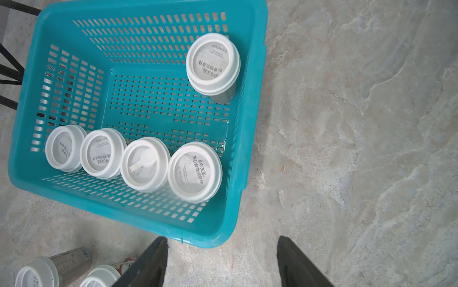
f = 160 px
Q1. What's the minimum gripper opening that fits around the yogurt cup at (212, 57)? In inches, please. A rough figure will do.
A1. 3 in

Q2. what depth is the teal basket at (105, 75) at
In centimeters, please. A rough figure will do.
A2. 34 cm

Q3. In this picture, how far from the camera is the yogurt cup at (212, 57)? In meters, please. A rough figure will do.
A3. 0.21 m

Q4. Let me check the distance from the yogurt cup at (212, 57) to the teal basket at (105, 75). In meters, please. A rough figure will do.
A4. 0.27 m

